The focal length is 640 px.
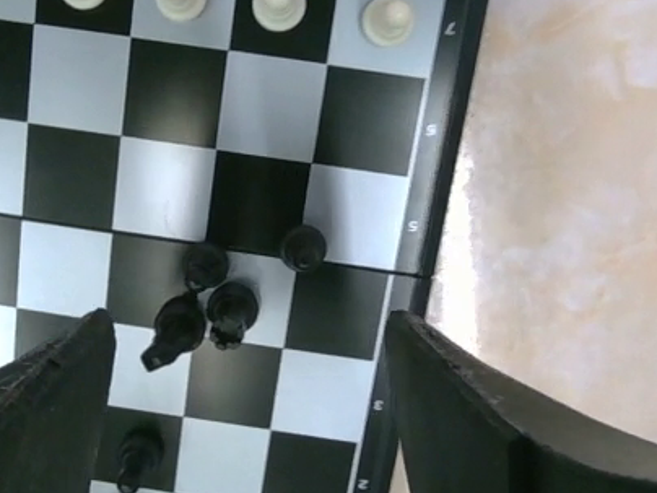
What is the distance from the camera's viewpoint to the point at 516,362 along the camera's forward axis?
0.24 meters

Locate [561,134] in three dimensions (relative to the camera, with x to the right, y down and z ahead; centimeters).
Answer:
(7.9, -3.9, 22.6)

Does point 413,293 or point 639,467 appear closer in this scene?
point 639,467

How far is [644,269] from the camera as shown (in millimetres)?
238

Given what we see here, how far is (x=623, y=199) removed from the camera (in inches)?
9.12

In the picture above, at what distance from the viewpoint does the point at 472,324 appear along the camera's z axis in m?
0.24

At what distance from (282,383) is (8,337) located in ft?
0.32

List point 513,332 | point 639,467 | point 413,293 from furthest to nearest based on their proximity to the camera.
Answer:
point 513,332 → point 413,293 → point 639,467

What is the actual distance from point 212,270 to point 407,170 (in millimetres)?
71

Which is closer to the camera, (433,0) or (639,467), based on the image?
(639,467)

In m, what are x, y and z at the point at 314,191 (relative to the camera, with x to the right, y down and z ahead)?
(-0.005, -0.018, 0.210)

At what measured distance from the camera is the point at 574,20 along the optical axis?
217mm

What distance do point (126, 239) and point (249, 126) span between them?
5.7cm

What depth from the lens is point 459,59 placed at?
0.20m

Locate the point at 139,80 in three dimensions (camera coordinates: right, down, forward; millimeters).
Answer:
(-61, -53, 199)

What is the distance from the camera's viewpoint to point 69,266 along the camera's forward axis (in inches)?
8.31

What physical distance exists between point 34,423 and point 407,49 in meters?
0.16

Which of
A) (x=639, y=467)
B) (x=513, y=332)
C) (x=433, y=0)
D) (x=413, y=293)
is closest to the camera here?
(x=639, y=467)

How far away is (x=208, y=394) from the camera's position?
0.22 metres

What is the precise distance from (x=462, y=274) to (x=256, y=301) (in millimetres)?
76

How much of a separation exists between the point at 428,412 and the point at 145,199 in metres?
0.13

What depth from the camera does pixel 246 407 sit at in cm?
22.6
